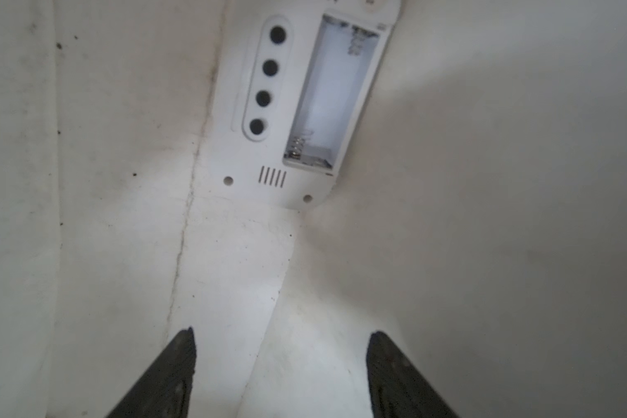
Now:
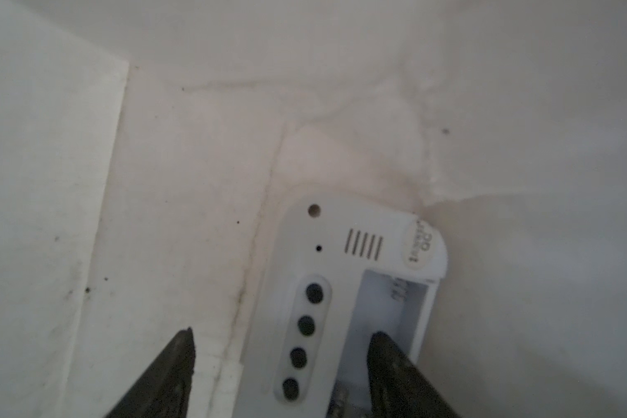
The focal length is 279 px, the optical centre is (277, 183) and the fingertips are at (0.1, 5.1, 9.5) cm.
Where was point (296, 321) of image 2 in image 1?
[261, 64]
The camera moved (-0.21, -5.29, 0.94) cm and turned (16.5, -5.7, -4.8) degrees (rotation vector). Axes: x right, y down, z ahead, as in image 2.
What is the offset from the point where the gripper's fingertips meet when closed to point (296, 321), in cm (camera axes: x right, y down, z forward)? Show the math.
In image 1: (261, 64)
Lens distortion: small, but non-square pixels can throw off triangulation
Estimated depth ≈ 9.9 cm
Right of the camera ≈ 0.7 cm
Down from the camera ≈ 4.6 cm
From the fingertips = (right, down, depth) - fingertips = (0.7, 4.6, 9.9) - (0.1, 5.1, 9.5) = (0.6, -0.5, 0.4) cm
Between the fingers? maybe
